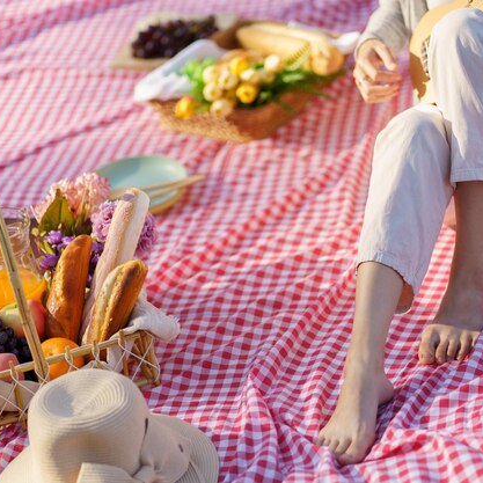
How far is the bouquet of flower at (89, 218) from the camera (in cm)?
224.8
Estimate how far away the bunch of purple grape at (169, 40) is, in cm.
359.2
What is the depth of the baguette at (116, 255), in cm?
209.6
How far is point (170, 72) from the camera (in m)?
3.229
